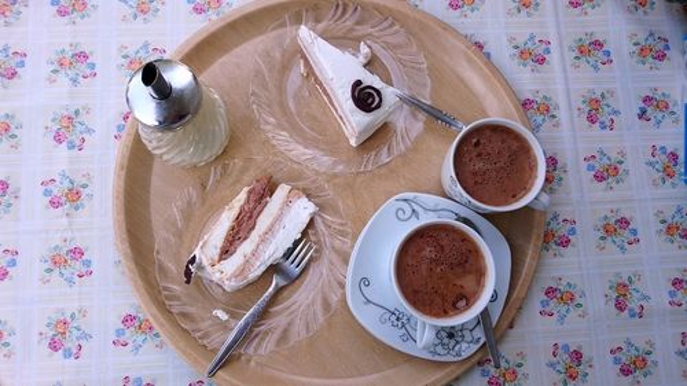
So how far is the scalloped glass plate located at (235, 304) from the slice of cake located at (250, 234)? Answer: 62 mm
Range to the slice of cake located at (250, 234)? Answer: 887 mm
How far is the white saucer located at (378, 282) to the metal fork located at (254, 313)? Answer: 109 mm
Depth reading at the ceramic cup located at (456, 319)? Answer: 826 mm
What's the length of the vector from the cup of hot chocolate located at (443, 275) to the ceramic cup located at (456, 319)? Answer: 39 mm
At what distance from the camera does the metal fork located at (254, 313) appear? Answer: 862 mm
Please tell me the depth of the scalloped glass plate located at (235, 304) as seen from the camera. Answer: 877 mm
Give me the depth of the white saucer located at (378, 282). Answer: 872 mm
